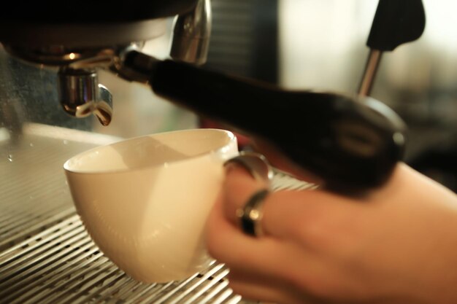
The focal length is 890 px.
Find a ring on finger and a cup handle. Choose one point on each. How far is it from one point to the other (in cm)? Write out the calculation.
Ring on finger: at (252, 213), depth ≈ 40.7 cm
Cup handle: at (254, 165), depth ≈ 43.3 cm
Gap in the image plane ≈ 2.2 cm
Depth gap = 43.3 - 40.7 = 2.6 cm
Distance = √(gap in the image plane² + depth gap²) = √(2.2² + 2.6²) = 3.4 cm
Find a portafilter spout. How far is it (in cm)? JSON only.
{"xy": [84, 95], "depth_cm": 46.3}
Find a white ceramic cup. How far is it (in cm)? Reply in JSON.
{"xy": [152, 199], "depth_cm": 44.8}
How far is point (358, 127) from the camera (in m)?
0.365
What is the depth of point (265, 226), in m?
0.407
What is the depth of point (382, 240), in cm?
39.7
